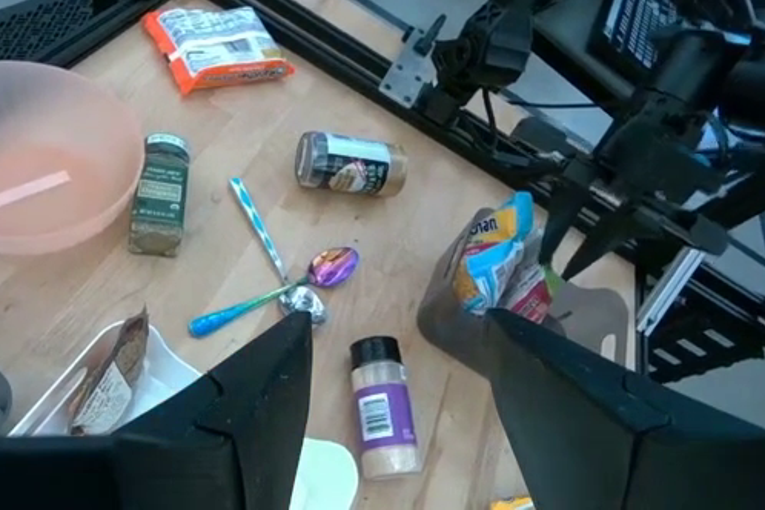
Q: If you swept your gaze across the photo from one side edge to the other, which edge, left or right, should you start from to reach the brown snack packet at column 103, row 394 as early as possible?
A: Left.
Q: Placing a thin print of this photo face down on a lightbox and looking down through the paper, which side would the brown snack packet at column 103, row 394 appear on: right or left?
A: Right.
